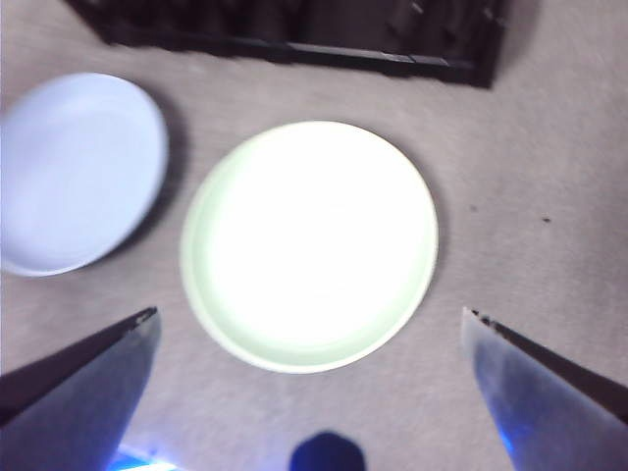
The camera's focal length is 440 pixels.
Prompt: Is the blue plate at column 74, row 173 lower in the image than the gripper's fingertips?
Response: no

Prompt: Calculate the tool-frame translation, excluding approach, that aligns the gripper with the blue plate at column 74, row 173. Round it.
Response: 0.24 metres to the left and 0.03 metres down

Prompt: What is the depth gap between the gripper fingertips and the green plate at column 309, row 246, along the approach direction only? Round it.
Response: 0.22 metres

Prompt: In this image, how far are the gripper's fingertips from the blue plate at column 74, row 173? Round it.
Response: 0.39 metres

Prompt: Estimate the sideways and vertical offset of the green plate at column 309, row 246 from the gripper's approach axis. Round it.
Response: 0.01 metres to the left and 0.07 metres down

